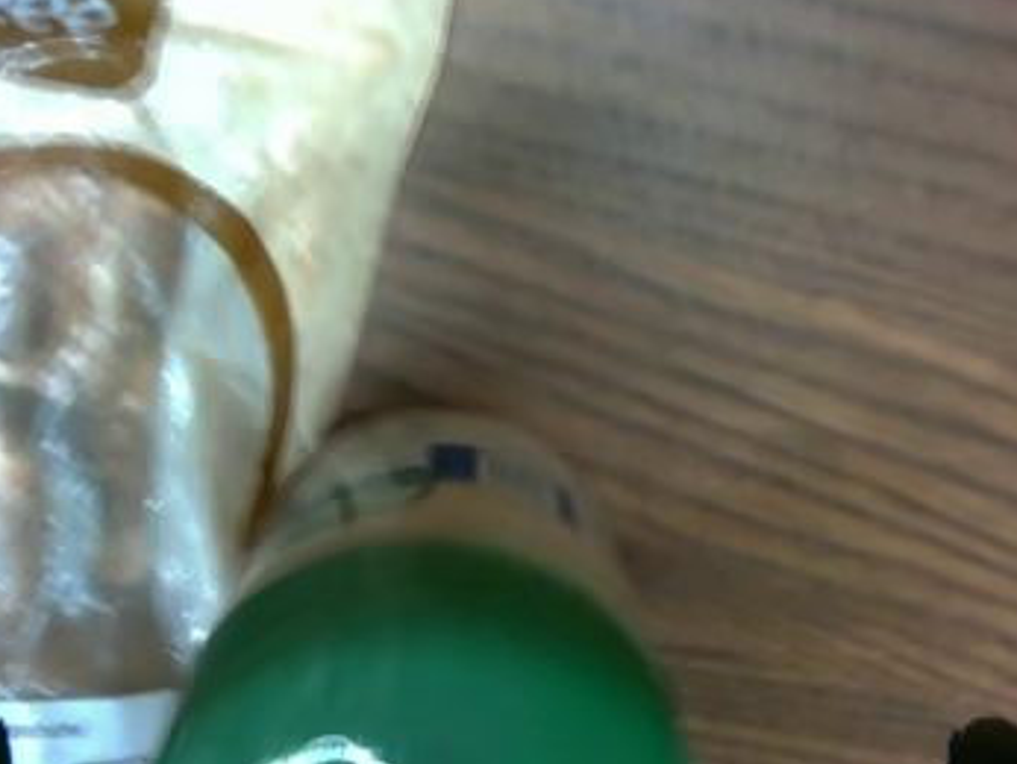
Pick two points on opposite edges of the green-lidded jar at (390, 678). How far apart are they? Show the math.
Actual size ≈ 5.2 cm
Endpoints: (195, 678), (659, 678)
Size in the image = 659 − 195 = 464 px
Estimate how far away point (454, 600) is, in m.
0.102
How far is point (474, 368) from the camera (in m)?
0.181
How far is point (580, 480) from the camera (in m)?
0.185
